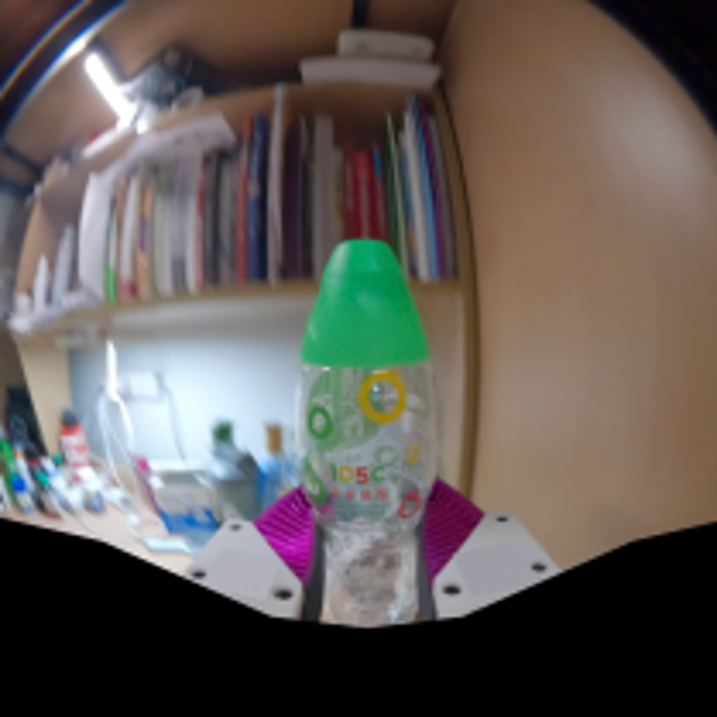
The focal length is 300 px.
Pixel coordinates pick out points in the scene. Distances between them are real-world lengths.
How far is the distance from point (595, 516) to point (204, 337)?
81.4cm

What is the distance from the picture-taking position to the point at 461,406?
352mm

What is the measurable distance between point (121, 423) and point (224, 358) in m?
0.411

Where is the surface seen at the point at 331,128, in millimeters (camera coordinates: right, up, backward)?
(-43, 333, -338)

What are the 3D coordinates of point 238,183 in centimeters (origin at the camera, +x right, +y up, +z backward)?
(-17.4, 25.0, -35.1)

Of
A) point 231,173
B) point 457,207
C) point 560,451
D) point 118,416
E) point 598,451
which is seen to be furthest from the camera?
point 118,416

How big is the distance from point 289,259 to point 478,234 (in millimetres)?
232

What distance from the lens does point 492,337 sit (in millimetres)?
311

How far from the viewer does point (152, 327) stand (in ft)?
2.232

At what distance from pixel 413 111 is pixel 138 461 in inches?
32.48

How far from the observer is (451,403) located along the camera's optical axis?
1.276ft

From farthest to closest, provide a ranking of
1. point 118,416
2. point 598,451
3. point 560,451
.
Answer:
point 118,416 > point 560,451 > point 598,451

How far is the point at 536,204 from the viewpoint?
0.202 m

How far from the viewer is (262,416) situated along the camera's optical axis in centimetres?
72.1

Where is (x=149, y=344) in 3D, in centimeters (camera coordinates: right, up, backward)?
(-57.8, 3.6, -67.8)

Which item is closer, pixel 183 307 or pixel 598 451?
pixel 598 451

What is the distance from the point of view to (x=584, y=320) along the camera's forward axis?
16.7 cm

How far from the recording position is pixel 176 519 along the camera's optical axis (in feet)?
1.486

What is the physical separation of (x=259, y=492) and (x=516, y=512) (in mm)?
387

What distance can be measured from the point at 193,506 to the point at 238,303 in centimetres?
41.8

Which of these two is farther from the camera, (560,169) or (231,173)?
(231,173)

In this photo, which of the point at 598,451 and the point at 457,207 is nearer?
the point at 598,451

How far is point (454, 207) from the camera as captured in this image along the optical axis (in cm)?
33.6
